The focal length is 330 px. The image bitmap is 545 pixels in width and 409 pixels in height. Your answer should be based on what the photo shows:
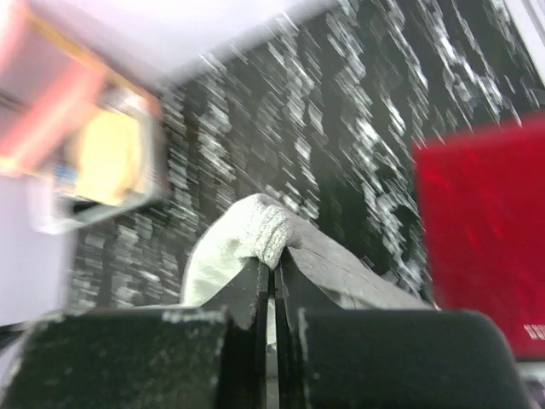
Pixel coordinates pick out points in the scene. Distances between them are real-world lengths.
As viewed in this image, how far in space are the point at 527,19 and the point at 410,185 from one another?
1.059 ft

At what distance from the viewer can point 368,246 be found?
54.6cm

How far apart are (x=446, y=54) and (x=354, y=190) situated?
286 mm

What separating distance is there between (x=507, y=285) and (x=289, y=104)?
1.649 ft

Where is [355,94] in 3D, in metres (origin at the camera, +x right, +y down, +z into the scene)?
(0.153, -0.218, 0.637)

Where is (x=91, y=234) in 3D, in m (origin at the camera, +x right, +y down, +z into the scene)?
(-0.502, 0.072, 0.901)

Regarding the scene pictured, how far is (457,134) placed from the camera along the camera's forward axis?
1.732ft

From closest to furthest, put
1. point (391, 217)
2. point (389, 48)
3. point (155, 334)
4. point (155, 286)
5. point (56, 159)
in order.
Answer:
point (155, 334) → point (391, 217) → point (389, 48) → point (155, 286) → point (56, 159)

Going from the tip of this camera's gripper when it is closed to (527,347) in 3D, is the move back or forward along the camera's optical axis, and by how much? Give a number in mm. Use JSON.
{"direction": "forward", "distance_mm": 266}

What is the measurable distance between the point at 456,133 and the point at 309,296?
0.54 m

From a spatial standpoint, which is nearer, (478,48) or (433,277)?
(433,277)

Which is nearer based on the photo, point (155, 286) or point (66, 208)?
point (155, 286)

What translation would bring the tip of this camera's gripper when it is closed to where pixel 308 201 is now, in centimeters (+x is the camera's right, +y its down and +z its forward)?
(6.3, -3.2, 47.1)

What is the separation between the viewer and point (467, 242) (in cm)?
47.9

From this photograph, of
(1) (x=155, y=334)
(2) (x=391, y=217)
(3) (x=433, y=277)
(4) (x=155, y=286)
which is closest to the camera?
(1) (x=155, y=334)

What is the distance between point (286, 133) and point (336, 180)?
6.28 inches

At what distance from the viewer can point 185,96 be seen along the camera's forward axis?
879 millimetres

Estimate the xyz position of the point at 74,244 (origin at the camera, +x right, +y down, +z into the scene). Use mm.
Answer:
(-563, 103, 924)

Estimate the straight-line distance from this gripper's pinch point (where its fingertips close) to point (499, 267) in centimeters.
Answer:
43.7

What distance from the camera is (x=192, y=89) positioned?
2.866ft

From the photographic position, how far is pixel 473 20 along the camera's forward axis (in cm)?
56.9

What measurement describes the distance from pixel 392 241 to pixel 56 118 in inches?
29.60

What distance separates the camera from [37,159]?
0.79 meters

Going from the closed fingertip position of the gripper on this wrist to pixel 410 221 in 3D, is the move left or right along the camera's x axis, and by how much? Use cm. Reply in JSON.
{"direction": "right", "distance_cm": 21.5}

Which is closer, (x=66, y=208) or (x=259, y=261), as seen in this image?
(x=259, y=261)

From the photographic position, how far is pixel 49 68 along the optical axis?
2.511 feet

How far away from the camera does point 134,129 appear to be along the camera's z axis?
0.74 meters
